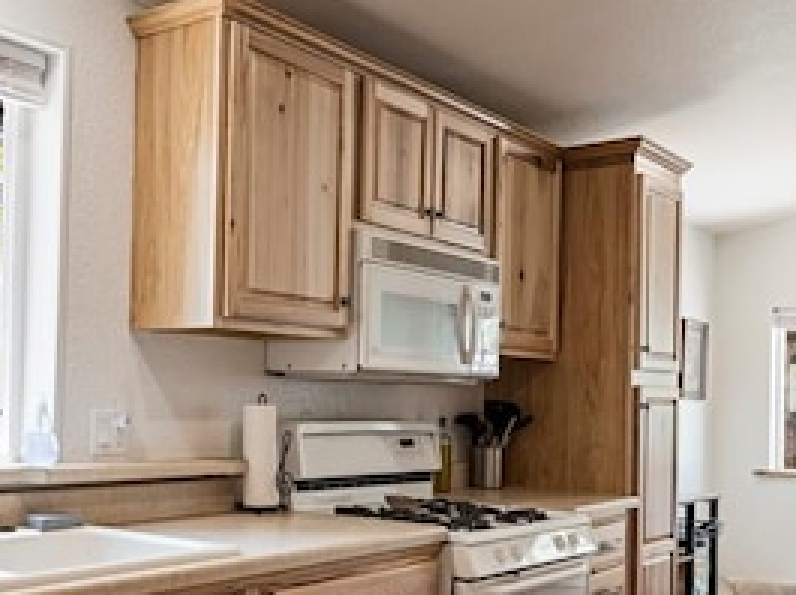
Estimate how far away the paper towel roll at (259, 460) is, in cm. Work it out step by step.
Opposite edges: (261, 397), (261, 510)
Real size ≈ 32.5 cm
Size in pixels = 510 − 397 = 113 px
Focal length ≈ 1010 px
Depth = focal length × real size / size in pixels = 1010 × 32.5 / 113 = 290.5 cm
